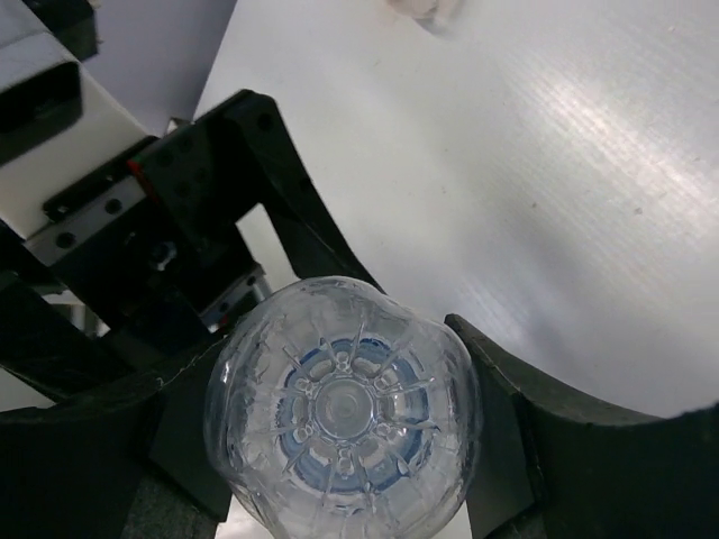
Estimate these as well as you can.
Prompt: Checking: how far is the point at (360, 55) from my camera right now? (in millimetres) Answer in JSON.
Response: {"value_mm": 416}

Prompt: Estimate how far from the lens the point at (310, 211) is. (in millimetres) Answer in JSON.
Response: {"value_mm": 198}

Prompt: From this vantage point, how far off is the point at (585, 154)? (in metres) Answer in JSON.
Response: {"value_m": 0.277}

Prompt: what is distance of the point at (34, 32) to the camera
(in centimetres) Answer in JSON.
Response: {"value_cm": 12.1}

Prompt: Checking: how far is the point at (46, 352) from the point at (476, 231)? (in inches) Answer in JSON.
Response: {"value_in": 10.7}

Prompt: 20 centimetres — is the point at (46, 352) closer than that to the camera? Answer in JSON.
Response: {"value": true}

